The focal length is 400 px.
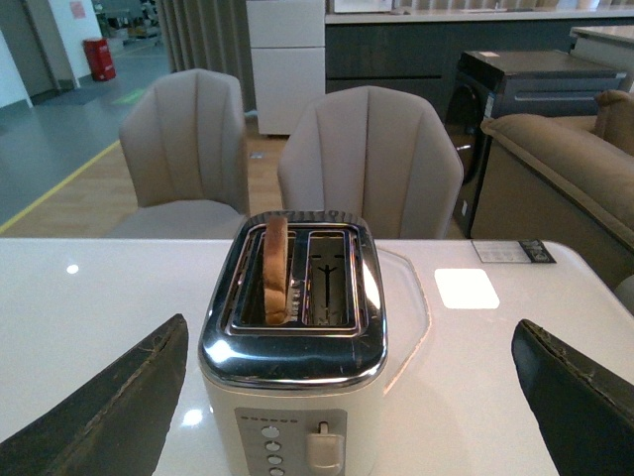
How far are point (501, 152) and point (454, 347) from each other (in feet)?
4.594

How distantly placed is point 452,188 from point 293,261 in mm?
777

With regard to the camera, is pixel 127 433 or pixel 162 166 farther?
pixel 162 166

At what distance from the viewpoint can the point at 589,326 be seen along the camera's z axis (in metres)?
0.573

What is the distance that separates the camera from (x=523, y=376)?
9.5 centimetres

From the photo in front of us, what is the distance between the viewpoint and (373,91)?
1098mm

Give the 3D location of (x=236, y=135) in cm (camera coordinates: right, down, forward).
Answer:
(-26.7, -35.5, 130.5)

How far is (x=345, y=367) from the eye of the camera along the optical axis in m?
0.277

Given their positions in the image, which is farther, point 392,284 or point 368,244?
point 392,284

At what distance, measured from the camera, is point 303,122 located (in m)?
1.081

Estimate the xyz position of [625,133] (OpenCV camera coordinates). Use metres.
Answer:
(1.139, -0.402, 1.441)

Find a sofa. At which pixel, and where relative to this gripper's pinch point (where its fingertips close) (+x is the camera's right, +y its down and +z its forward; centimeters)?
(571, 169), offset (79.4, -25.4, 113.3)

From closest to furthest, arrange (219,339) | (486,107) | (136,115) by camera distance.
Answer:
(219,339) < (136,115) < (486,107)

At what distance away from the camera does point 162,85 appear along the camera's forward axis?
1.336 meters

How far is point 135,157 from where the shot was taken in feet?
4.430

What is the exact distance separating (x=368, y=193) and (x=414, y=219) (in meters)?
0.157

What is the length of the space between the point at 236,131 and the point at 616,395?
132.8 centimetres

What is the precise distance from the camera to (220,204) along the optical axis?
1.464 m
